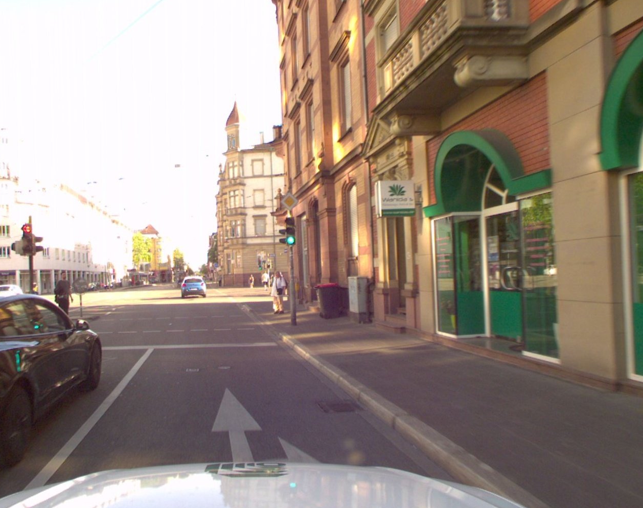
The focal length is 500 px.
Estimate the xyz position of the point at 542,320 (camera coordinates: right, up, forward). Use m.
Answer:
(2.96, -0.92, 7.47)

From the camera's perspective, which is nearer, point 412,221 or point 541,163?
point 541,163

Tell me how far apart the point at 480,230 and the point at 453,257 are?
91.3 inches

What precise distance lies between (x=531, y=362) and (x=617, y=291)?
5.36ft

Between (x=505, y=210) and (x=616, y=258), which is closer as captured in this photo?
(x=616, y=258)

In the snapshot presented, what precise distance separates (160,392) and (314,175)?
13.7 m

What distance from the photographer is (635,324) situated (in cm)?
595

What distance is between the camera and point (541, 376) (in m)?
6.81

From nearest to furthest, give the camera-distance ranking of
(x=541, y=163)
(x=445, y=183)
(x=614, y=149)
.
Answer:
(x=614, y=149) < (x=541, y=163) < (x=445, y=183)

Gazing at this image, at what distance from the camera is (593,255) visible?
6.27 m

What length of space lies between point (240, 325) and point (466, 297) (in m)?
7.85

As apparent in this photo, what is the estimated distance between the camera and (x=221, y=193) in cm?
7874

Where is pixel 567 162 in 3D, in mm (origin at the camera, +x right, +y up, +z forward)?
(2868, 1067, 6625)

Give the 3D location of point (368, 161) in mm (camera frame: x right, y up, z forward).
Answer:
(1100, 2355, 13476)

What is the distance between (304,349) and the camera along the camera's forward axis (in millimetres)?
9904

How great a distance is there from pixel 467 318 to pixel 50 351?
7.22 metres

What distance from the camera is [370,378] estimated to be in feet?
23.0

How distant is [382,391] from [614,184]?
3.43 m

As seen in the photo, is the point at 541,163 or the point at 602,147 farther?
the point at 541,163

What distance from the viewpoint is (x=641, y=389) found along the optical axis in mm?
5712

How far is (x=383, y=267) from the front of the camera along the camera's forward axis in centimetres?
1290

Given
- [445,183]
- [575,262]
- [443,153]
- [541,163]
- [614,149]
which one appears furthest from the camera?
[445,183]

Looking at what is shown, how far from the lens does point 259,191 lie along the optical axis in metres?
65.0
